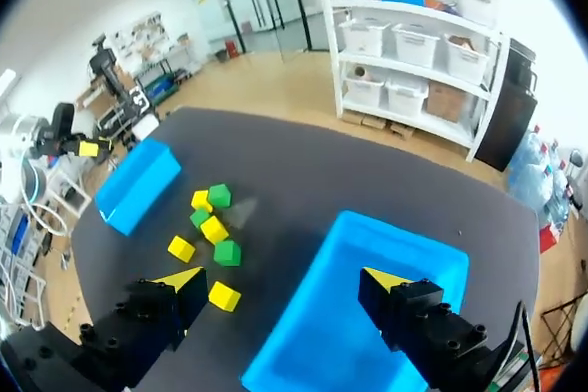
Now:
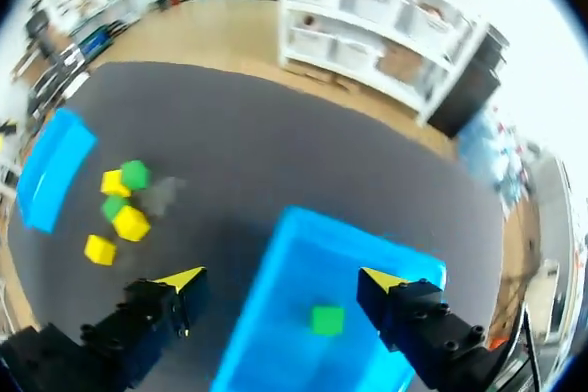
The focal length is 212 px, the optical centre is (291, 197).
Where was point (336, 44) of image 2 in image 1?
[386, 92]
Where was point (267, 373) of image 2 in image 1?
[310, 361]
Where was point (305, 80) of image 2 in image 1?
[361, 128]
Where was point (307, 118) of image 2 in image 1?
[358, 156]
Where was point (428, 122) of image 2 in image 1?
[476, 157]
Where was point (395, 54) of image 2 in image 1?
[440, 94]
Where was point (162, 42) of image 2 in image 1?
[226, 92]
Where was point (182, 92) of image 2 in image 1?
[257, 136]
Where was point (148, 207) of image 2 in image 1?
[228, 220]
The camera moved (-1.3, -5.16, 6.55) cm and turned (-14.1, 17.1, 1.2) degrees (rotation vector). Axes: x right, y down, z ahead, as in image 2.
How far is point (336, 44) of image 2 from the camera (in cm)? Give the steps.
Same point in image 1: (386, 92)
Lens distortion: too large to triangulate
Depth by eye: about 109.9 cm
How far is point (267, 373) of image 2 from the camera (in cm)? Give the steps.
Same point in image 1: (310, 361)
Lens distortion: too large to triangulate
Depth by eye: about 17.2 cm
